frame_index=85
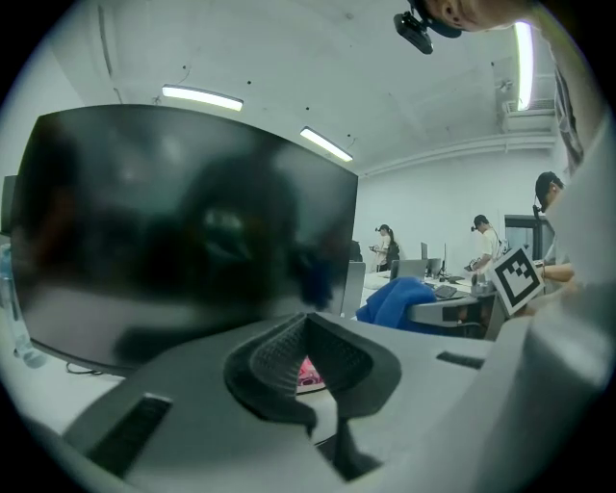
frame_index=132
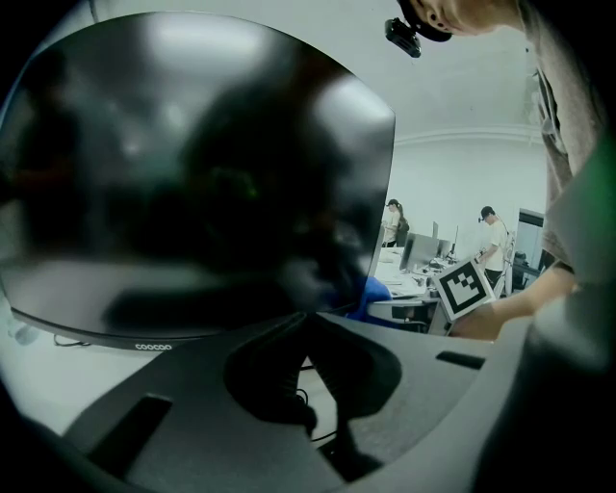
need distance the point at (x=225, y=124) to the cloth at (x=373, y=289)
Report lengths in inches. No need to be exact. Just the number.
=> 12
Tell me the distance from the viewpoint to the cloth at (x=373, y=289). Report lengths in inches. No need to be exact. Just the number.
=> 10
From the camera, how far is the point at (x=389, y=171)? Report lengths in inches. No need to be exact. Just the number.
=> 8
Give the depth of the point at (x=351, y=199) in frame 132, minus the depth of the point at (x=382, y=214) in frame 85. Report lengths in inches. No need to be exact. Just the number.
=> -120
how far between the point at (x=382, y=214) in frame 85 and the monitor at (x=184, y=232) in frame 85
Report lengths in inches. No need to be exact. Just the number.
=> 146
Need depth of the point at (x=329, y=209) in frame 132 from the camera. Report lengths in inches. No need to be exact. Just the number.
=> 6
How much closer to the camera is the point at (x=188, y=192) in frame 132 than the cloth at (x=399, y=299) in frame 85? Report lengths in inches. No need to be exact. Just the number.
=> 4
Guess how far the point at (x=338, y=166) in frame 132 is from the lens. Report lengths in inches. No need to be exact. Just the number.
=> 6
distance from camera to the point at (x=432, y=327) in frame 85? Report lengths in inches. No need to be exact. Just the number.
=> 6
